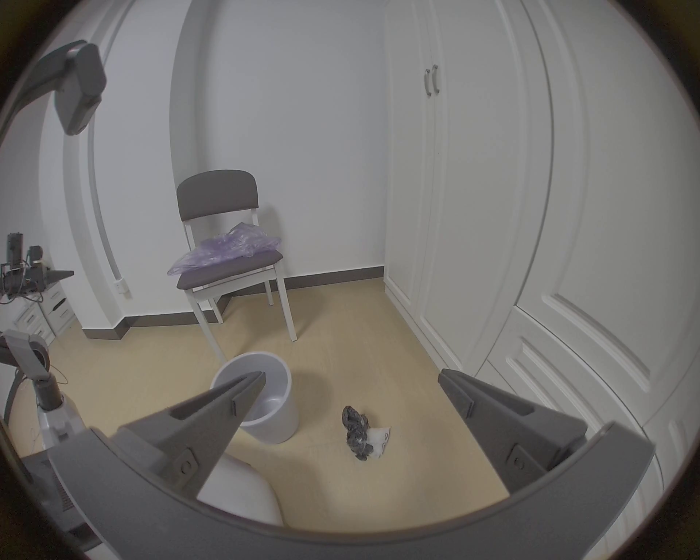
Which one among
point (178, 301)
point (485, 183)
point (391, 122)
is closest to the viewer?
point (485, 183)

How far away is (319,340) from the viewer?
2.888ft

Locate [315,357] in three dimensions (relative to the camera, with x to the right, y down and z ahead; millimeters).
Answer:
(-153, 336, 788)

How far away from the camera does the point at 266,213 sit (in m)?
1.039

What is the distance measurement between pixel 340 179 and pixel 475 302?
0.975 meters

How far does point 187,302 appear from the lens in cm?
87.1

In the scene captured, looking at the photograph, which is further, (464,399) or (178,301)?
(178,301)

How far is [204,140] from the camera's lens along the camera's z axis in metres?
0.742

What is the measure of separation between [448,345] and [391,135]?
3.200 feet

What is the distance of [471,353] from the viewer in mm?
500

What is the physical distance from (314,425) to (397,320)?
0.660 m

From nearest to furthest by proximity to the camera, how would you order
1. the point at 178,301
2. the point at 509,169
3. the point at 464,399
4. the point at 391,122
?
the point at 464,399
the point at 509,169
the point at 391,122
the point at 178,301

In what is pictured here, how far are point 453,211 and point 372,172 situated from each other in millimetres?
741

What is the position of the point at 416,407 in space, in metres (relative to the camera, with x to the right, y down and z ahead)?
(0.237, 0.449, 0.568)

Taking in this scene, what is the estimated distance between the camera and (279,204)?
3.394 ft

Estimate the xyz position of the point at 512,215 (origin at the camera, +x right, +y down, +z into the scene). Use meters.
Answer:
(0.361, -0.144, 0.324)

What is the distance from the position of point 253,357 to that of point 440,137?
0.905 meters

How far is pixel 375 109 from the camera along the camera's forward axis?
883 millimetres

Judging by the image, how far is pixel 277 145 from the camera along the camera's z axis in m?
0.877

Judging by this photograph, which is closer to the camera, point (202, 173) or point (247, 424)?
point (247, 424)

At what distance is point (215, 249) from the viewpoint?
0.613 metres

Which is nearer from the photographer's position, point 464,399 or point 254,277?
point 464,399

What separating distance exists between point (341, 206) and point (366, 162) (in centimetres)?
31.7
